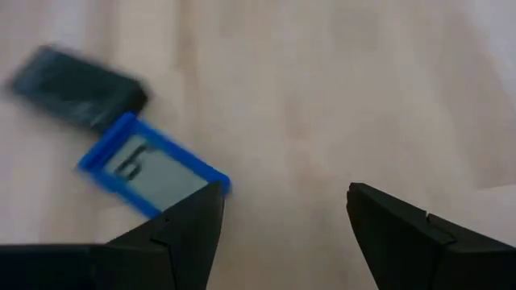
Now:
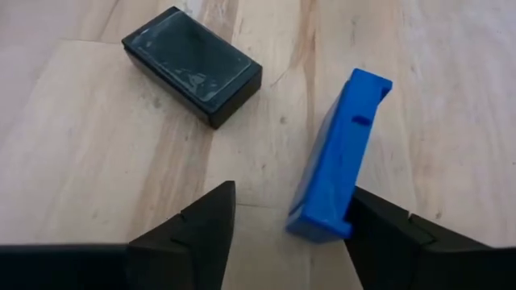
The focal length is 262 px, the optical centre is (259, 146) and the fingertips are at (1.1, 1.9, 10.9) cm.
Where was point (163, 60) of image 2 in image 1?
[49, 95]
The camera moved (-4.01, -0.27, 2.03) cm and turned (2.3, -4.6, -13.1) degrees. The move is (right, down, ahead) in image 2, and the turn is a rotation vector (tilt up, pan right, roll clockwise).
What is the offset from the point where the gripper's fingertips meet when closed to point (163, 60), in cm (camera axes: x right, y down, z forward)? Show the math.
Match in image 1: (49, 95)
Lens distortion: small
Without the rotation = (49, 95) rotated by (-2.3, 4.6, 13.1) degrees = (98, 67)
Disparity in x = 98 - 163 = -65 px
Pixels from centre = 98 - 259 = -161 px
Depth = (focal length · move right - pixels from centre · move ahead) / disparity = (262 · (-4.01) - (-161) · 2.03) / (-65) = (-1050.62 - (-326.83)) / (-65) = -723.79 / (-65) = 11.1 cm
Right of the camera = (x - centre x) · depth / focal length = (163 - 259) · 11.1 / 262 = -4.1 cm
Down from the camera = (y - centre y) · depth / focal length = (60 - 146) · 11.1 / 262 = -3.6 cm
From the fingertips = (right, down, depth) - fingertips = (-4.1, -3.6, 11.1) - (1.1, 1.9, 10.9) = (-5.2, -5.5, 0.2) cm
Is that point where the fingertips would close? no
